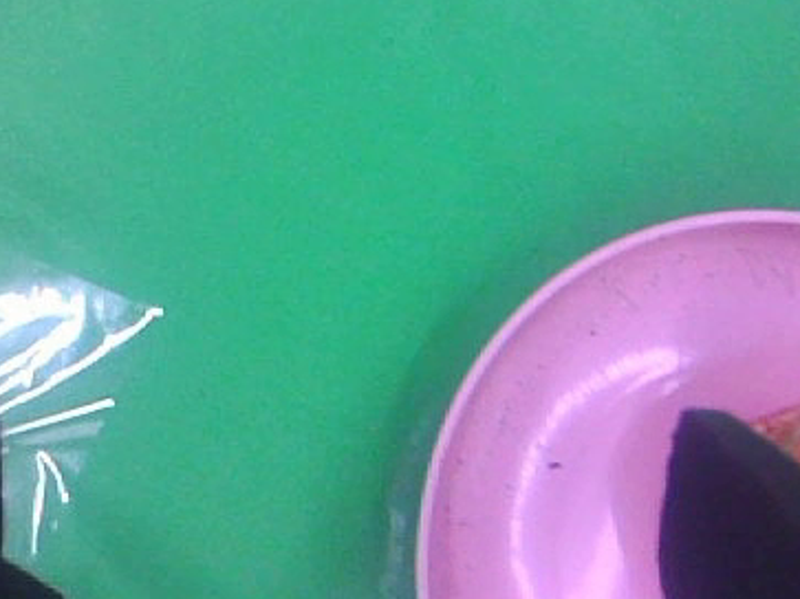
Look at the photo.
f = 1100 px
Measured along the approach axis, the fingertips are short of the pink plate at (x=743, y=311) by 20.6 cm.
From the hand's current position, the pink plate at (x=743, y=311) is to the right.
